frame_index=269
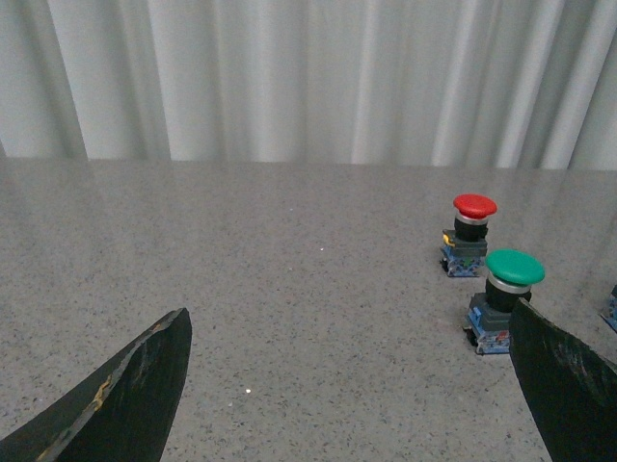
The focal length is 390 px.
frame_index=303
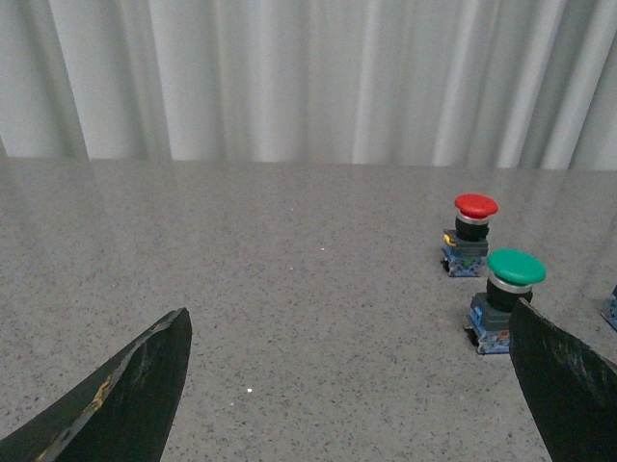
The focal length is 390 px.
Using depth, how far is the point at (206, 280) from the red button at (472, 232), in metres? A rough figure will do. 0.26m
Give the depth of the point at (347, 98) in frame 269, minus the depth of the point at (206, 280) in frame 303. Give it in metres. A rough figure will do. 0.26m
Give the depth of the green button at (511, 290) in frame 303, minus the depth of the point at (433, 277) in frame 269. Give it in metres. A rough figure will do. -0.12m
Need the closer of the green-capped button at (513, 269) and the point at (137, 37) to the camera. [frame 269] the green-capped button at (513, 269)
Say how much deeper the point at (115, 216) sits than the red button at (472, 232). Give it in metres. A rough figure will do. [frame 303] 0.13m
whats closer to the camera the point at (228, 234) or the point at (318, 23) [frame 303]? the point at (228, 234)
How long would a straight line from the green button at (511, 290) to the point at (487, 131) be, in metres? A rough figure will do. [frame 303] 0.49m
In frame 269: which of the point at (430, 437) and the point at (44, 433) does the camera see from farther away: the point at (430, 437)
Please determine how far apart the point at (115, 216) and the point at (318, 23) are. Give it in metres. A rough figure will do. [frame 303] 0.42m
